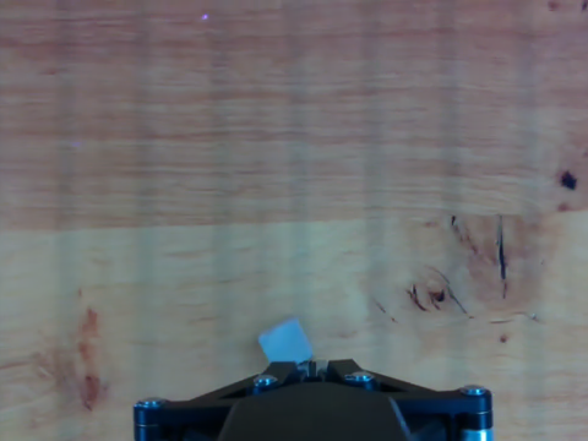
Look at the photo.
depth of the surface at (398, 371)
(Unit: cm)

Around 28cm.

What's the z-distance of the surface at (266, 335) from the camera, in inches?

Depth: 11in.

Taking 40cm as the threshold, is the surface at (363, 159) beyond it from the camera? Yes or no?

No.

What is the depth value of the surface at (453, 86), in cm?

That's 29cm.

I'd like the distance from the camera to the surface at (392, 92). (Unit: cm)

Depth: 29cm.

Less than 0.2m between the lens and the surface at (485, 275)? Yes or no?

No.

